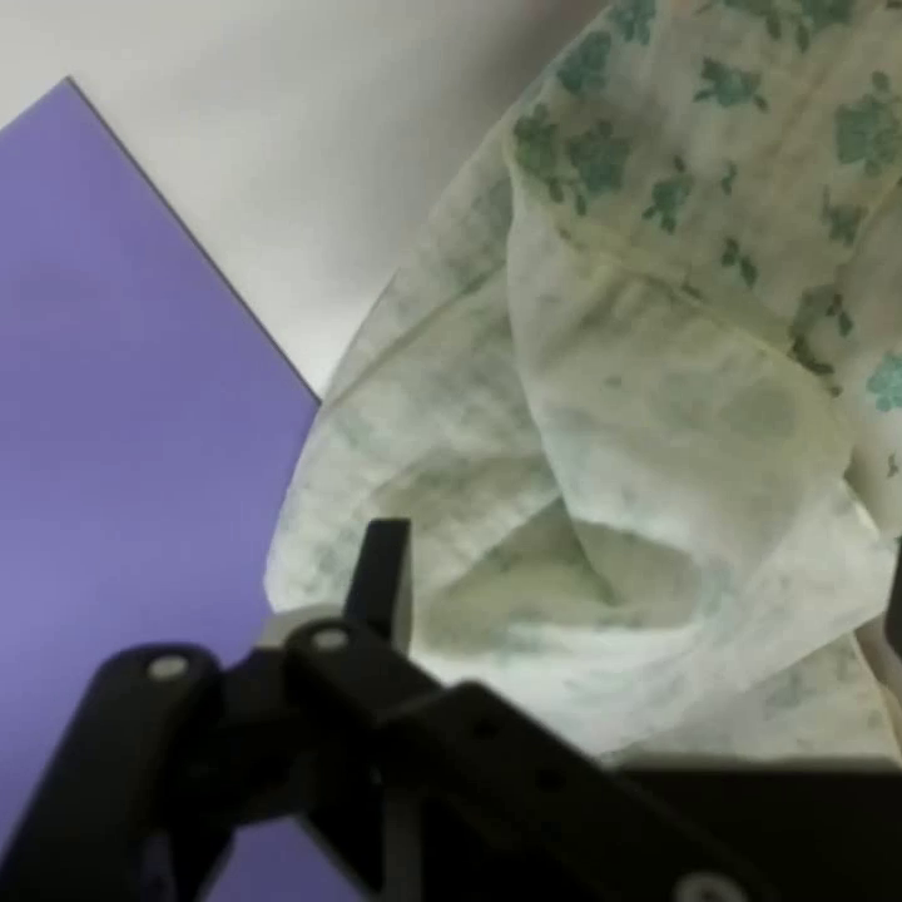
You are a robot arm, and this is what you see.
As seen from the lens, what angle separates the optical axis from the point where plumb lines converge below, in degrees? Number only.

20

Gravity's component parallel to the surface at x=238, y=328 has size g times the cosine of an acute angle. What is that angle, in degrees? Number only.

90

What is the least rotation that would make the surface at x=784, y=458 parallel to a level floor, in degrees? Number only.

28

